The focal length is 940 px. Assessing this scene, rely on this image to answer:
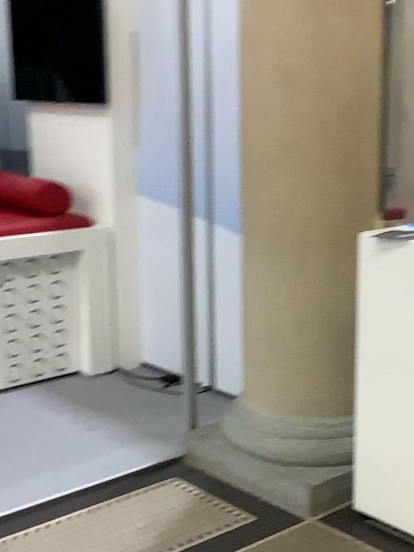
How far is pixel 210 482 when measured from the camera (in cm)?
353

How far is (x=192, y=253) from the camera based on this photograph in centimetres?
448

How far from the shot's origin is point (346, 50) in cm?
315

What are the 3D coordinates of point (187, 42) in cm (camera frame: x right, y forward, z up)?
(-8, 432, 107)

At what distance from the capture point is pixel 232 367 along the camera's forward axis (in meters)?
4.29

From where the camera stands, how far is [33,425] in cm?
410

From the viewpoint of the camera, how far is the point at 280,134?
320cm

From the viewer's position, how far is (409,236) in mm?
2925

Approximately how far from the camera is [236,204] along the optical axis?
384 cm

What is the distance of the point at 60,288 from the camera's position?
15.5 ft

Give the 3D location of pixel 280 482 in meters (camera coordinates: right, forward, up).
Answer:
(0.26, 3.32, -0.74)

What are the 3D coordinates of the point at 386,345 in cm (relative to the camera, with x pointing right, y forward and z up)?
(58, 299, -23)
